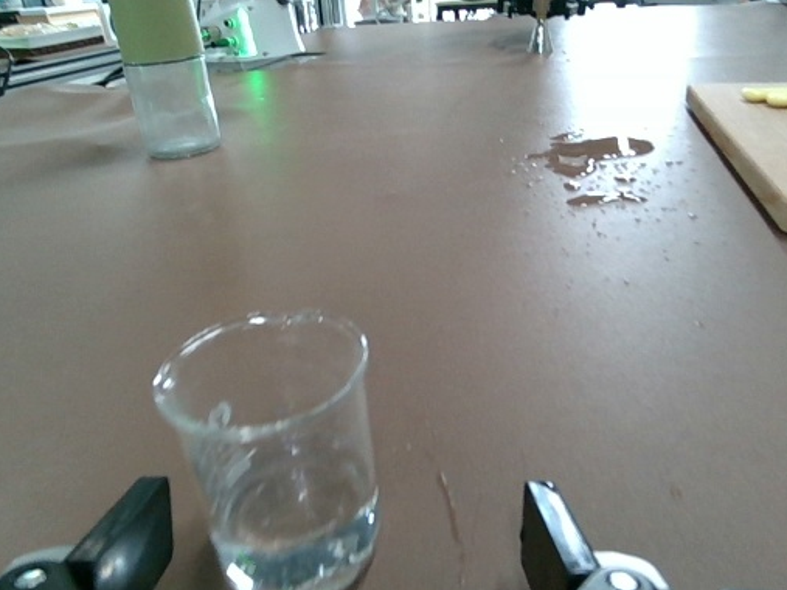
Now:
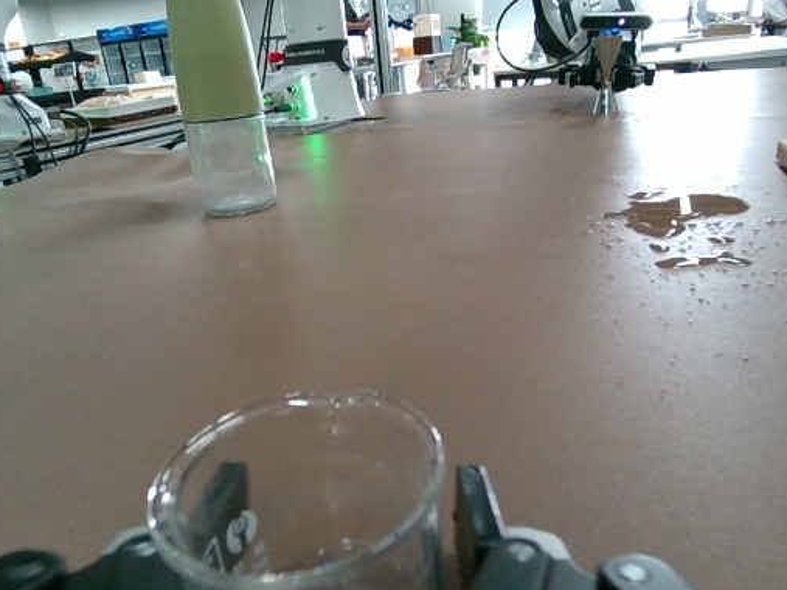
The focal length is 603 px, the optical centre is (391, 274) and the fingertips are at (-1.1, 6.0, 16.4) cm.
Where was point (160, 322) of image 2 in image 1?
[119, 262]
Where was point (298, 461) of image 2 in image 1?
[261, 367]
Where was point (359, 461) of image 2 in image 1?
[308, 366]
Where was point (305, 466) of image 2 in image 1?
[265, 370]
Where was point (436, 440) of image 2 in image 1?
[363, 343]
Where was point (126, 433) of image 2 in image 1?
[100, 364]
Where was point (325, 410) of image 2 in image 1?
[279, 326]
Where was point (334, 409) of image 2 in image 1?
[286, 324]
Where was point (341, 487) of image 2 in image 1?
[294, 386]
